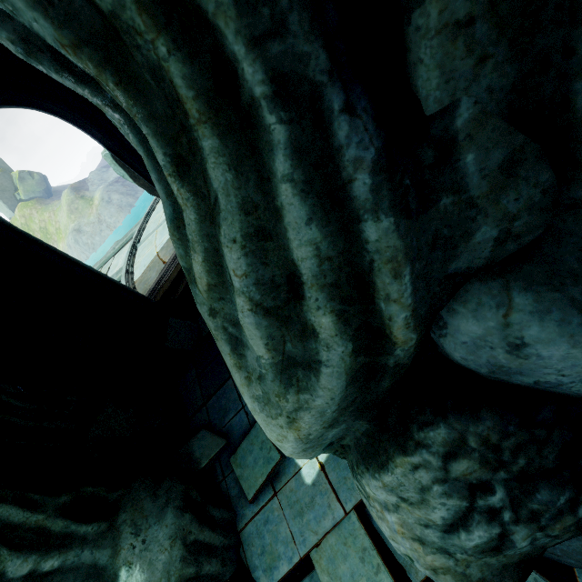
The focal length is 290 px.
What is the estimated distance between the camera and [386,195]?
2.87ft

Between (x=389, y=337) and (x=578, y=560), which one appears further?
(x=578, y=560)

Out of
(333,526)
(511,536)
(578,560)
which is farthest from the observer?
(333,526)

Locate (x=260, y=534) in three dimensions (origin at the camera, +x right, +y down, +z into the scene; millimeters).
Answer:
(-419, 3344, 4000)

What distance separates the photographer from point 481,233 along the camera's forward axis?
35.9 inches

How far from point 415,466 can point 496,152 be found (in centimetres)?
123

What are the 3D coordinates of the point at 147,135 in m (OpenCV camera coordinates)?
(-0.50, -0.55, 1.03)

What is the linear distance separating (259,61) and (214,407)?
6.07 metres

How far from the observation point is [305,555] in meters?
3.52

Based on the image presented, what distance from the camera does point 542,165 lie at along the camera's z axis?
0.81 meters

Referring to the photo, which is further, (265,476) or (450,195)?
(265,476)

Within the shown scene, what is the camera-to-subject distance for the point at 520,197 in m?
0.85

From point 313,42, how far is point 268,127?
0.74 ft

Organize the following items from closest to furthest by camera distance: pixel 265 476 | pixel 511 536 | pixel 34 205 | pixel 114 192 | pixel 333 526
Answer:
pixel 511 536 → pixel 333 526 → pixel 265 476 → pixel 114 192 → pixel 34 205

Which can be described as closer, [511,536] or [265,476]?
[511,536]

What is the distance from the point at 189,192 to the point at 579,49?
3.73ft

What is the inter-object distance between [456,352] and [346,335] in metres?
0.43

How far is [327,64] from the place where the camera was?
2.53 ft

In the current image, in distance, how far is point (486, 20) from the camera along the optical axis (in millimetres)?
656

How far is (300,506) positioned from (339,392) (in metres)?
3.55

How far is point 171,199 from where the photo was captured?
1.30 metres

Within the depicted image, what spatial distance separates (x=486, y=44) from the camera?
0.68m

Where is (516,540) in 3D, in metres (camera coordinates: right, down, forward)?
(0.95, 1.05, 1.23)
